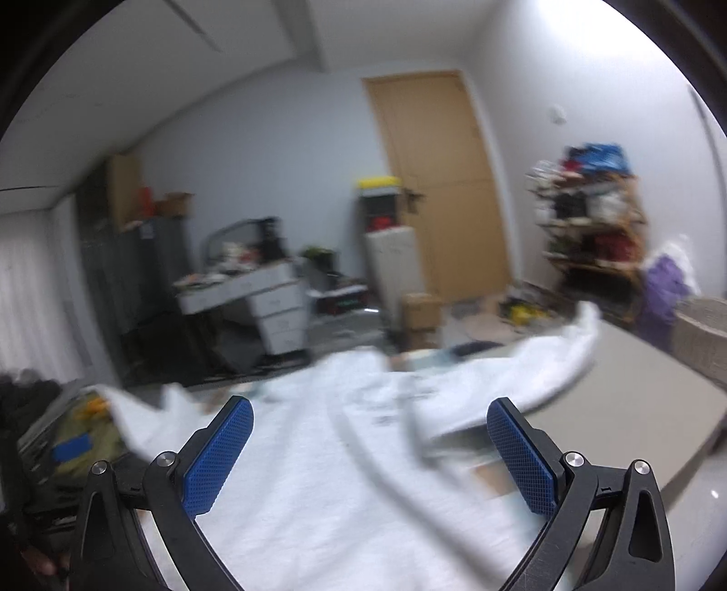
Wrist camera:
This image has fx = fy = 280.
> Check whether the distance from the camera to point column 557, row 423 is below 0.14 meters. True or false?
False.
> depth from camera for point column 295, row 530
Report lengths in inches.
Approx. 10.0 inches.
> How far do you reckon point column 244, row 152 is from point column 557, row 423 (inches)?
Approx. 94.5 inches.
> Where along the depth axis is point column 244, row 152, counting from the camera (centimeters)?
Approx. 178.0 centimeters.
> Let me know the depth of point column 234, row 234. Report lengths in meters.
Approx. 1.913 meters.
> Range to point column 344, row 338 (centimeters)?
Approx. 154.9 centimeters.
